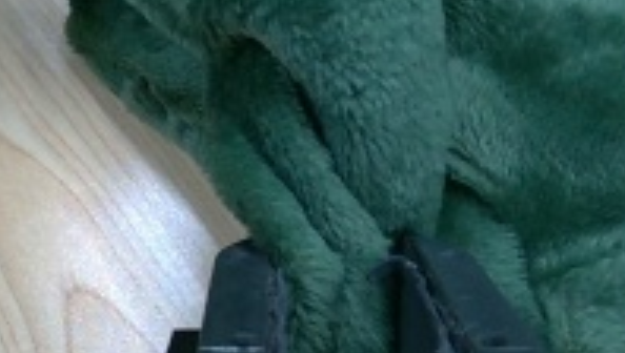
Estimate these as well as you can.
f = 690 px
<question>Quick one: depth of pixel column 348, row 310?</question>
<answer>3.9 inches</answer>
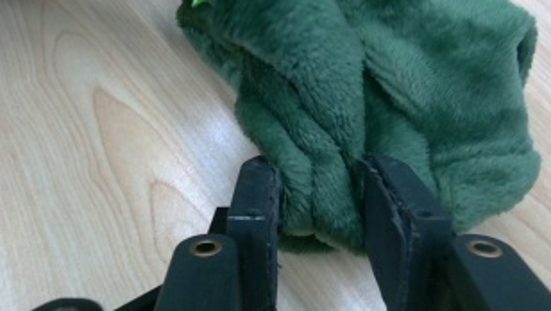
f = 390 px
<question>Quick one: depth of pixel column 174, row 108?</question>
<answer>6.9 inches</answer>
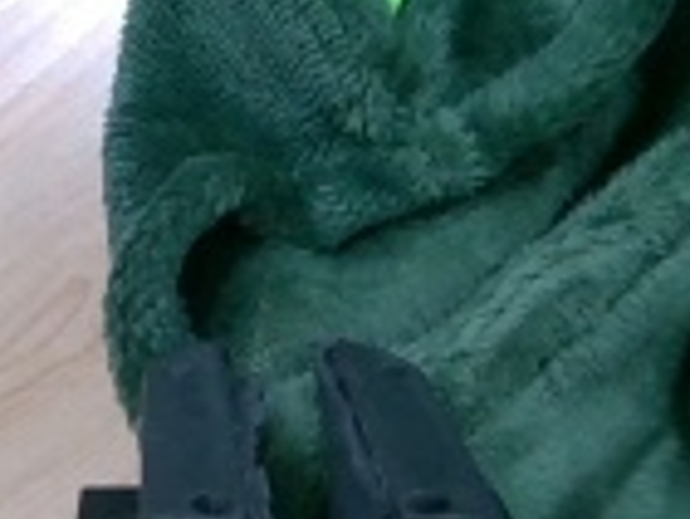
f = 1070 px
<question>Quick one: depth of pixel column 540, row 408?</question>
<answer>4.4 inches</answer>
